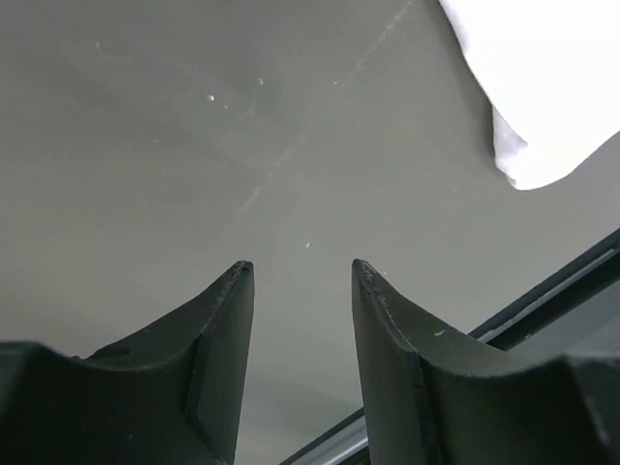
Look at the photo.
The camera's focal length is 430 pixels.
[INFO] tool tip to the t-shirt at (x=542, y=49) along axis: 7.9 cm
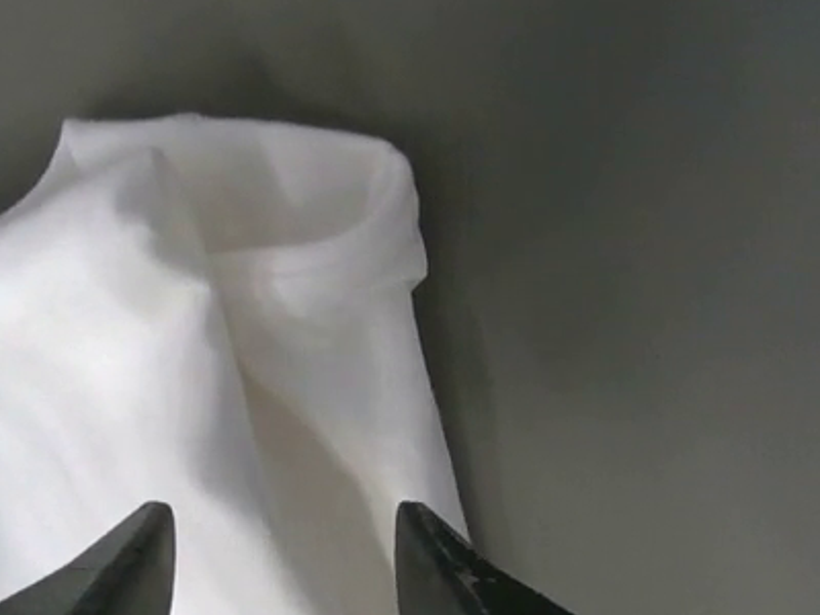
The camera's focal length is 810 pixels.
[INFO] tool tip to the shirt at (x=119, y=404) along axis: 3.3 cm
